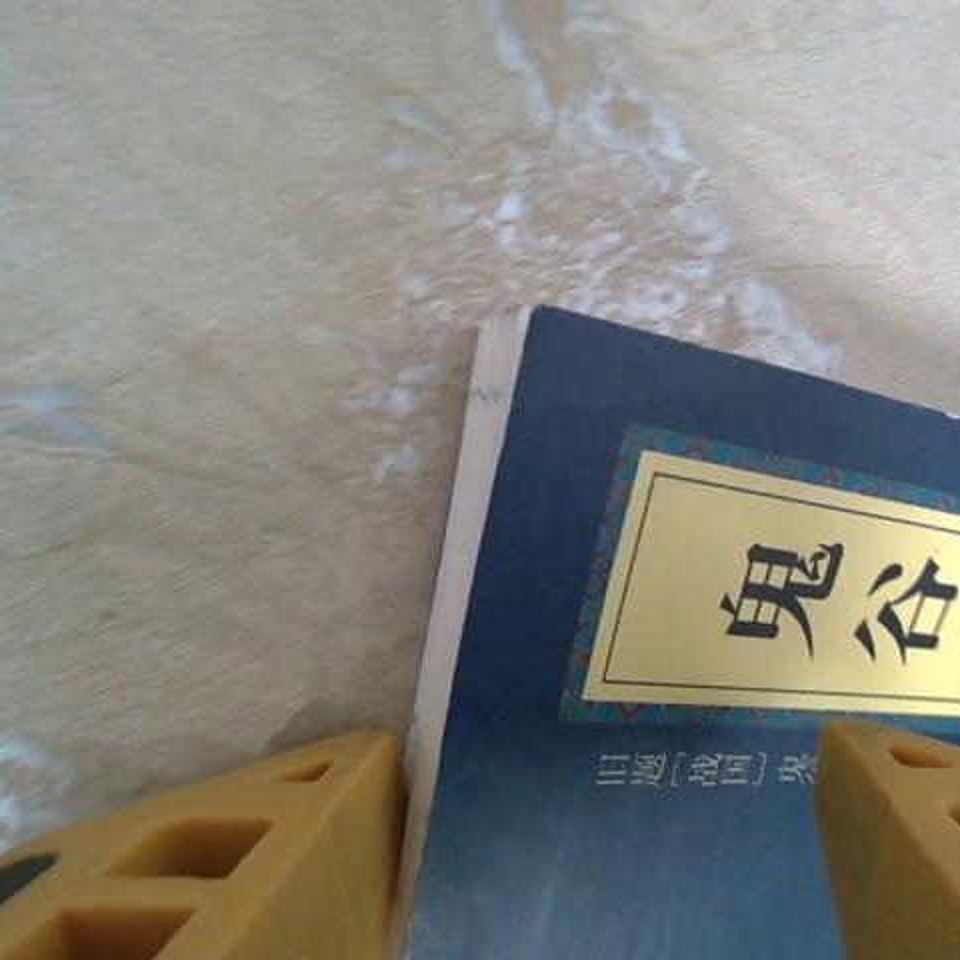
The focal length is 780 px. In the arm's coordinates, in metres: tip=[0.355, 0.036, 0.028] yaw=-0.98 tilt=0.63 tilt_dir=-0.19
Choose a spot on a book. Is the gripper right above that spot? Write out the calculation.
Book: at (547, 601)
Where the gripper would land: (604, 759)
Offset right in the image ≈ -0.010 m
Offset up in the image ≈ 0.021 m
Image right, in the arm's axes = (cos(yaw), sin(yaw)) = (cos(-0.98), sin(-0.98)) = (0.557, -0.830)
Image up, in the arm's axes = (-sin(yaw), cos(yaw)) = (0.830, 0.557)
Move = offset right · image right + offset up · image up = -0.010 · (0.557, -0.830) + 0.021 · (0.830, 0.557) = (0.012, 0.020) m
New position = tip + move = (0.355, 0.036) + (0.012, 0.020) = (0.367, 0.056) m
Distance to move = √(0.012² + 0.020²) = 0.023 m
Lined up (within 0.02 m)? 0.023 ≥ 0.02, so no
